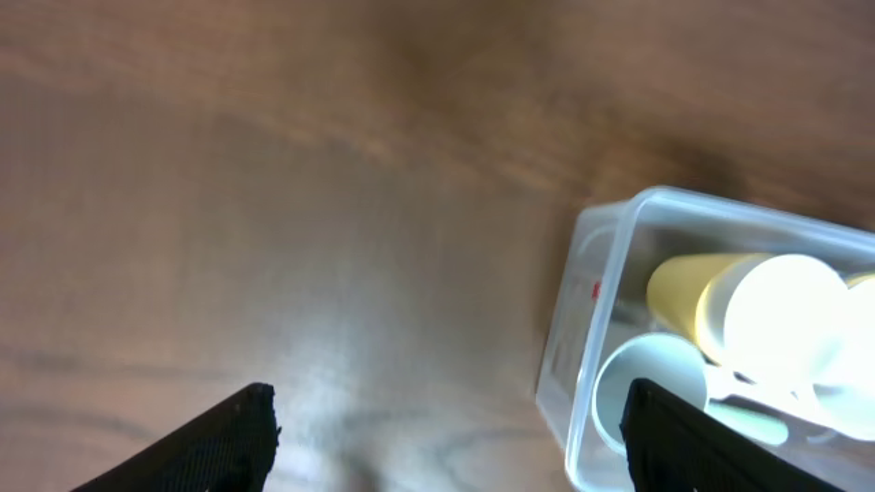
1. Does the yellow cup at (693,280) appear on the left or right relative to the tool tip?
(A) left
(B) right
(B)
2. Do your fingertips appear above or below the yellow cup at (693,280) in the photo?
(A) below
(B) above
(A)
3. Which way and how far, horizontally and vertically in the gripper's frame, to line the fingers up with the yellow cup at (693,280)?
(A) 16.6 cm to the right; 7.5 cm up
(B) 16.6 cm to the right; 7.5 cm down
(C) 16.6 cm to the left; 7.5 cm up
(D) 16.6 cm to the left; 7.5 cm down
(B)
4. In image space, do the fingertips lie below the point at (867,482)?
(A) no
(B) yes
(A)
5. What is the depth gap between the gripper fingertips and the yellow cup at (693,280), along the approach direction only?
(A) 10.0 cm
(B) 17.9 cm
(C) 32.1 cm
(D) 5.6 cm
(B)
